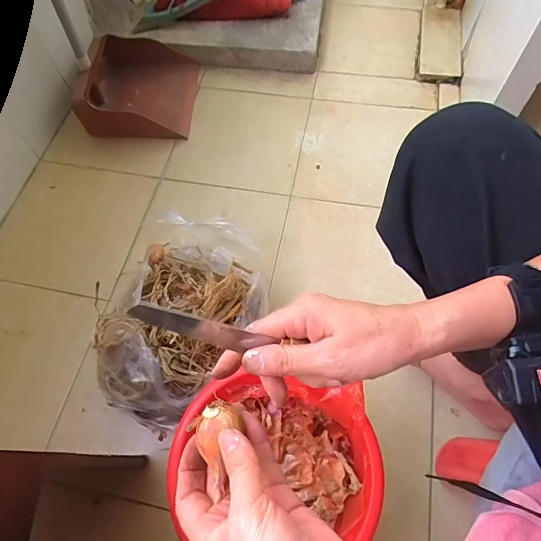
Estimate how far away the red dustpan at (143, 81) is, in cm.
93.3
